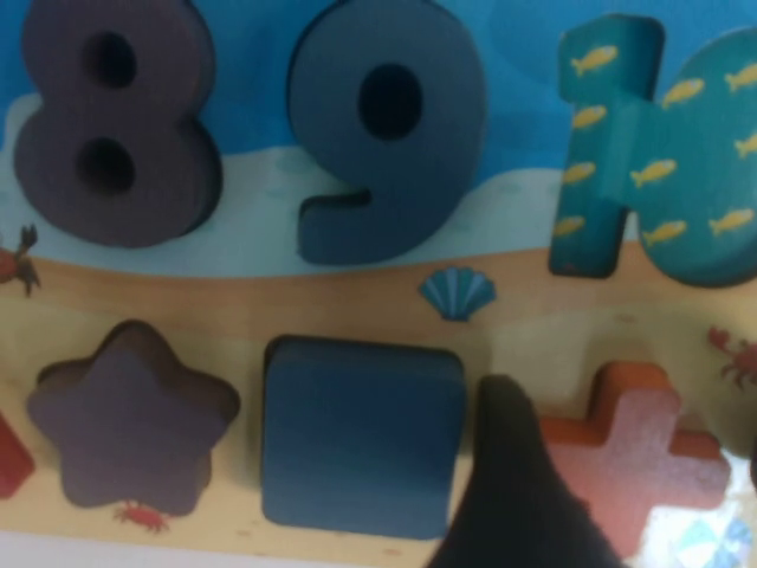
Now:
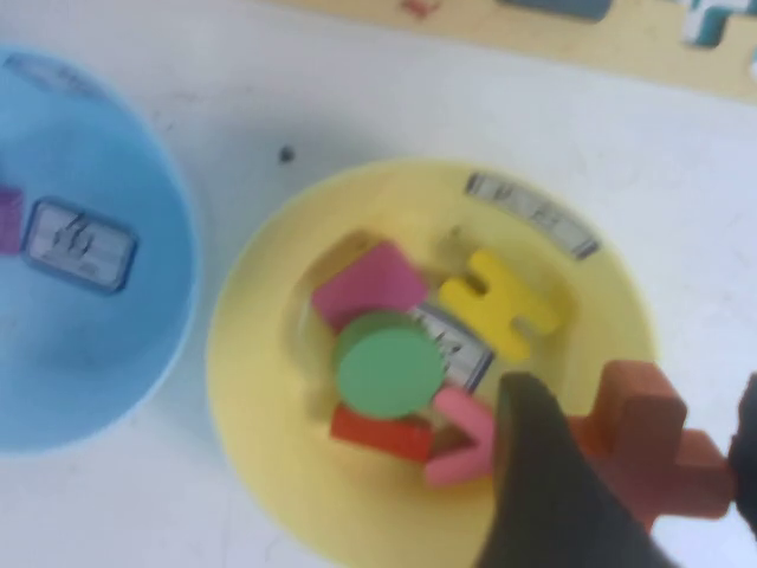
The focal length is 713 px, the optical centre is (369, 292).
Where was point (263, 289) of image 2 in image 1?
out of view
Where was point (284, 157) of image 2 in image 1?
out of view
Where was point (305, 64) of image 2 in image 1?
out of view
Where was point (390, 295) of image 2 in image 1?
out of view
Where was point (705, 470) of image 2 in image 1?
moved
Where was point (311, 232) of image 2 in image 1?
out of view
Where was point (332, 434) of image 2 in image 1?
out of view
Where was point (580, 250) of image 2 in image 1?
out of view
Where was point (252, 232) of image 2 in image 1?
out of view
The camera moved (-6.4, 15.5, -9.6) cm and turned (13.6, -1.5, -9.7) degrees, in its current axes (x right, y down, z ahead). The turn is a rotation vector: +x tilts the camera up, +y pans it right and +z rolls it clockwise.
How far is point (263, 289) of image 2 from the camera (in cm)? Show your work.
In image 1: out of view, so can't triangulate
Depth ≈ 21.0 cm
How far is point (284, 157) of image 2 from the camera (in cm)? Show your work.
In image 1: out of view, so can't triangulate
Depth ≈ 23.4 cm
